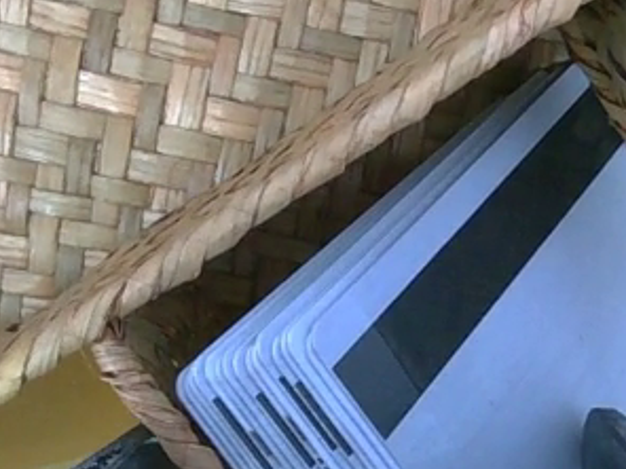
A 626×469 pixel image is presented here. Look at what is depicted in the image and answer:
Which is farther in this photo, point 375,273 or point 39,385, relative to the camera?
point 39,385

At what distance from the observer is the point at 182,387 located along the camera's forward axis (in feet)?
0.387

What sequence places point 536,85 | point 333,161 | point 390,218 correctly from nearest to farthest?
point 333,161 → point 390,218 → point 536,85

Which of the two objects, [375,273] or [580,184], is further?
[580,184]

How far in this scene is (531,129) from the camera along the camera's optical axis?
0.151 metres

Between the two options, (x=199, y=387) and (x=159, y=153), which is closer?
(x=199, y=387)

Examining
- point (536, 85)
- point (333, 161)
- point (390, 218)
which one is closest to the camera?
point (333, 161)

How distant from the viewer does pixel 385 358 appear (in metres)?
0.120

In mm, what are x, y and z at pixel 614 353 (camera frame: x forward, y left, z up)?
(146, -50, -20)

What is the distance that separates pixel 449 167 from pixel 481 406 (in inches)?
1.54

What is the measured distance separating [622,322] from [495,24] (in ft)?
0.216

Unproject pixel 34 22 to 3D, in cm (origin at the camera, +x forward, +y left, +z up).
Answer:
(16.5, 4.7, 3.6)

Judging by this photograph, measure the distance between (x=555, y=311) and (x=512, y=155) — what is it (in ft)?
0.086

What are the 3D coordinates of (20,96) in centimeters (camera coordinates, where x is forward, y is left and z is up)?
(16.8, 5.0, 2.4)

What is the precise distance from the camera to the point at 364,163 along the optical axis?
0.549 feet

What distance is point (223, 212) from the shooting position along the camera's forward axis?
11.1cm

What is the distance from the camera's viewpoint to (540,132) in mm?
151

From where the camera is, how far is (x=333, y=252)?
13.1 centimetres

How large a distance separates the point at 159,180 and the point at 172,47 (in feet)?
0.077

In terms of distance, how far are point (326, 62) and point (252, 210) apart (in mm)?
62

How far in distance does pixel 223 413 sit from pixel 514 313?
47 mm

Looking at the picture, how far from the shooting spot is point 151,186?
6.70 inches

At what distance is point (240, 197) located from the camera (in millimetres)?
111
